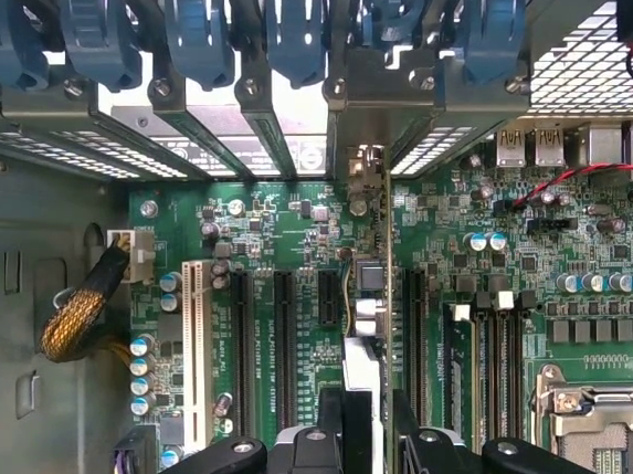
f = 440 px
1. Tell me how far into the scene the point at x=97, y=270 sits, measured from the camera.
0.155 metres.
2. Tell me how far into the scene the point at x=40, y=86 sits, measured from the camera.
0.099 metres.
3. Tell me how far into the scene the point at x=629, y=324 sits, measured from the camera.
0.204 metres.
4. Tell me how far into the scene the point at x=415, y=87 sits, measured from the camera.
0.100 metres.
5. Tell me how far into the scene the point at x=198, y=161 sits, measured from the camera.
0.175 metres.
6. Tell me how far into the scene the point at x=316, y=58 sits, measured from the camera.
0.091 metres.
